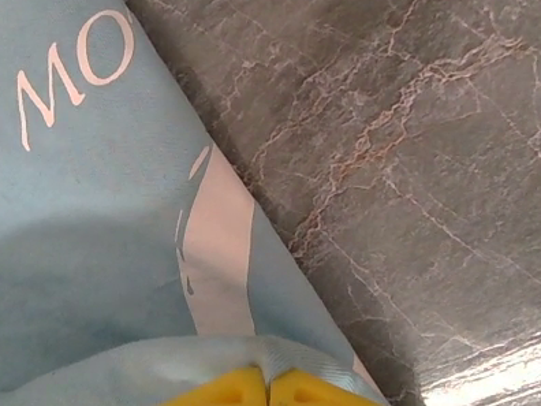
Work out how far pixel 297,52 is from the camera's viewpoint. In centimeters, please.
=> 12.7 centimeters
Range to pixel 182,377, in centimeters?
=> 11.7 centimeters
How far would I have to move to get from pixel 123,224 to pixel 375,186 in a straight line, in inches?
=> 2.5 inches
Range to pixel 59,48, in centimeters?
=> 12.5 centimeters
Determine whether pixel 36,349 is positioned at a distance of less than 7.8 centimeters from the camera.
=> no
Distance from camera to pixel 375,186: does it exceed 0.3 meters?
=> no
